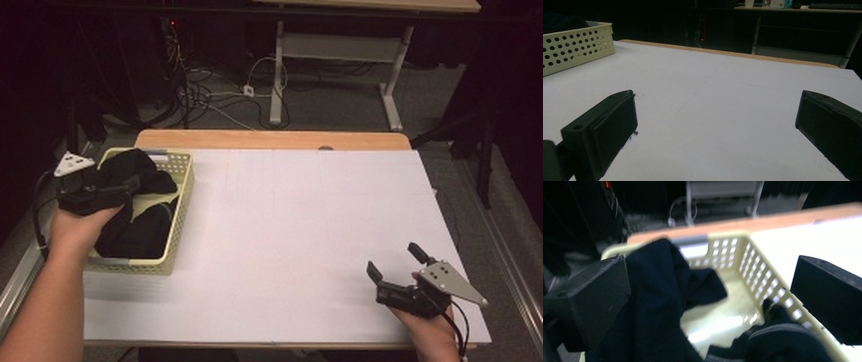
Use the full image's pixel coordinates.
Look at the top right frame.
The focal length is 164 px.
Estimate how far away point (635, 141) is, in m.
0.194
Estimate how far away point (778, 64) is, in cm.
40.7
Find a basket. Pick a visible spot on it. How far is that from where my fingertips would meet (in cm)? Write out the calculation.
Where the fingertips would meet: at (715, 100), depth ≈ 11.2 cm
Basket: at (577, 45), depth ≈ 39.0 cm
Forward = object depth − fingertip depth = 39.0 − 11.2 = 27.8 cm
Right of the fingertips ≈ -30.9 cm
Down from the fingertips ≈ -11.4 cm
Distance = √(forward² + right² + down²) = √(27.8² + (-30.9)² + (-11.4)²) = 43.1 cm
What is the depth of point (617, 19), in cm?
122.3
